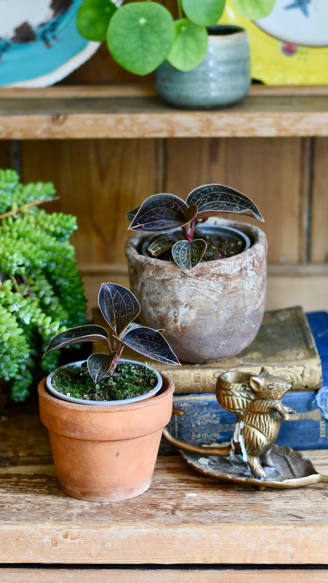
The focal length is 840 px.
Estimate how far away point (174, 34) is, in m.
0.718
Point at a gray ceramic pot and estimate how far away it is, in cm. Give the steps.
Position in the image: (202, 298)
Endpoints: (135, 295), (264, 298)
Span in pixels = sqrt((264 - 135)**2 + (298 - 295)**2) = 129 px
True span ~ 10.4 cm
Distance from the camera = focal length * true span / span in pixels = 840 * 10.4 / 129 = 67.7 cm
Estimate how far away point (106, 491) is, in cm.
63.8
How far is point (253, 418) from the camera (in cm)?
64.7
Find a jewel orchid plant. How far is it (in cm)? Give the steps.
Position in the image: (186, 219)
Endpoints: (131, 230), (248, 198)
Span in pixels = sqrt((248 - 131)**2 + (230 - 198)**2) = 121 px
True span ~ 9.6 cm
Distance from the camera = focal length * true span / span in pixels = 840 * 9.6 / 121 = 66.6 cm
